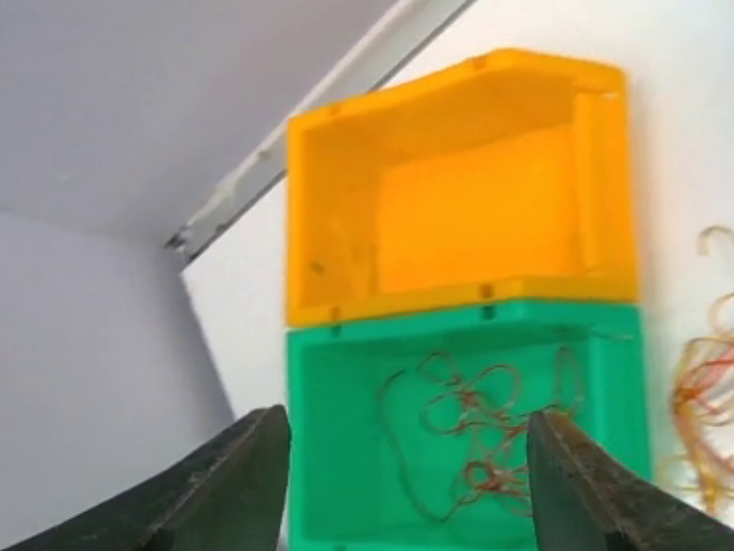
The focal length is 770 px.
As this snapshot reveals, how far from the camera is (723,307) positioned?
0.362 meters

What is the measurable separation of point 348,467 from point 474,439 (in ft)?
0.239

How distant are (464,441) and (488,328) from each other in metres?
0.097

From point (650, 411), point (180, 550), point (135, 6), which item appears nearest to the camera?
point (180, 550)

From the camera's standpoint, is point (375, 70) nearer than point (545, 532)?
No

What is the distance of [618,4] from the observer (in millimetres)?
424

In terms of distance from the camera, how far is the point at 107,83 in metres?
0.492

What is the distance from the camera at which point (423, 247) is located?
1.536 feet

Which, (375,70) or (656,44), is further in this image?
(375,70)

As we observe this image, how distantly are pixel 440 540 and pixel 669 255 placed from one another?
183 mm

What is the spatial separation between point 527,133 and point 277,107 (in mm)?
205

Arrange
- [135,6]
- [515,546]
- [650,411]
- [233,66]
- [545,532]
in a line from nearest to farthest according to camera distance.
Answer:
1. [545,532]
2. [515,546]
3. [650,411]
4. [135,6]
5. [233,66]

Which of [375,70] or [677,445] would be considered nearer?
[677,445]

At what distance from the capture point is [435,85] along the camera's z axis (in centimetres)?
39.3

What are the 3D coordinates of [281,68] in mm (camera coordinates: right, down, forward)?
(-56, -137, 534)

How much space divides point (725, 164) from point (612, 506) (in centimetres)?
33.1

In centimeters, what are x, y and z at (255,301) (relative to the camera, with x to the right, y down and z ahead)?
(-7.7, 1.9, 55.0)

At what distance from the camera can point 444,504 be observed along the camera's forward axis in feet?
1.413

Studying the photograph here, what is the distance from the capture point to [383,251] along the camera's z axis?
0.484 meters

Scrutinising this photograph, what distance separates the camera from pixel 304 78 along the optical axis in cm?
55.1

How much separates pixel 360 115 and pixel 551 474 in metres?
0.324

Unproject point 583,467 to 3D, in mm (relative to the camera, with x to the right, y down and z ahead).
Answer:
(30, 27, 105)

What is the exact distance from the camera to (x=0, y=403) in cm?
44.9
